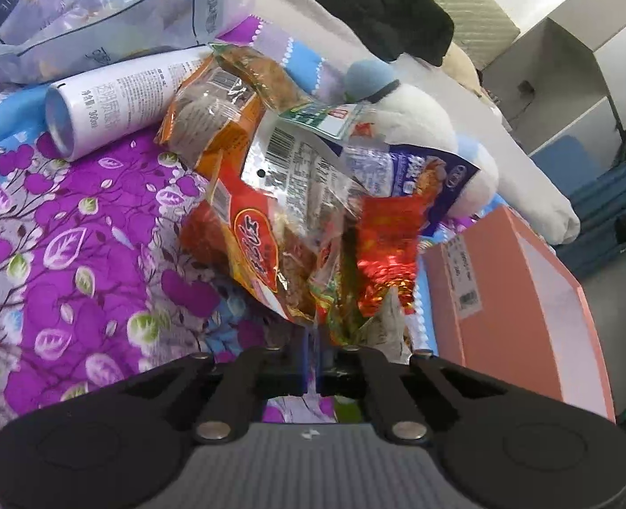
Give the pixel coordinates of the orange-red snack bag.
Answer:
(250, 246)

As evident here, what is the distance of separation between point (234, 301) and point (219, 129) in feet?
0.414

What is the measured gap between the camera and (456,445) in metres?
0.052

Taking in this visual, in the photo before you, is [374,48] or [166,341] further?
[374,48]

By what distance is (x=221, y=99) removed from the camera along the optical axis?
22.8 centimetres

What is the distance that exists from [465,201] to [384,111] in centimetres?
16.6

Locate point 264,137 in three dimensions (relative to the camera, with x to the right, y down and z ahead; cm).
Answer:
(-4.1, -9.9, 26.6)

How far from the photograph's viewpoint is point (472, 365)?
0.893 ft

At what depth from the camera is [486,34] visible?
4.700ft

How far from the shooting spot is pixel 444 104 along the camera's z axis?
2.008 ft

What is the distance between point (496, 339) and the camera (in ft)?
0.855

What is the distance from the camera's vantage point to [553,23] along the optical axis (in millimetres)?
1250

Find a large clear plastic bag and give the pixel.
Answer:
(91, 24)

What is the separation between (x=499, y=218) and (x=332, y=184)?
0.578ft

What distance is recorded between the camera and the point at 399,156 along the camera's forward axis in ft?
1.031

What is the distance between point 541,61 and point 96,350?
2.505 meters

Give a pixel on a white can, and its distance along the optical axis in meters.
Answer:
(122, 100), 0.184 meters

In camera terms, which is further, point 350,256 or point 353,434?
point 350,256

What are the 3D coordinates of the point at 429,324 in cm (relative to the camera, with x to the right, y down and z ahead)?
(11.8, 7.0, 31.9)

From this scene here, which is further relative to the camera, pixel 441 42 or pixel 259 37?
pixel 441 42
